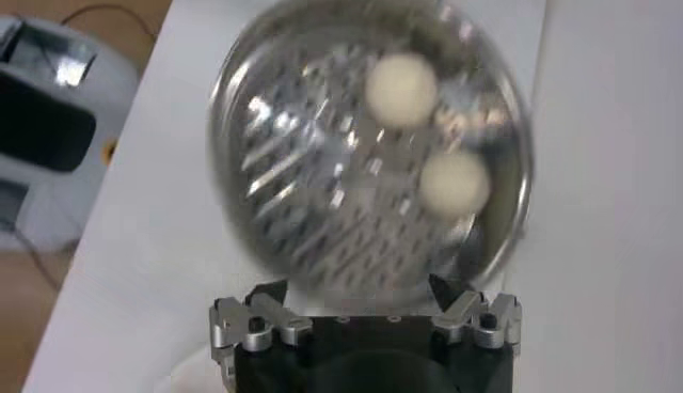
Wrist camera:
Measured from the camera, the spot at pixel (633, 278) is 0.619 m away.
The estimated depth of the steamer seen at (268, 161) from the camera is 0.340 m.
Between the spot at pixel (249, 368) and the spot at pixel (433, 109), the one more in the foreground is the spot at pixel (249, 368).
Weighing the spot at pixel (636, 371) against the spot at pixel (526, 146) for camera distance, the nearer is the spot at pixel (526, 146).
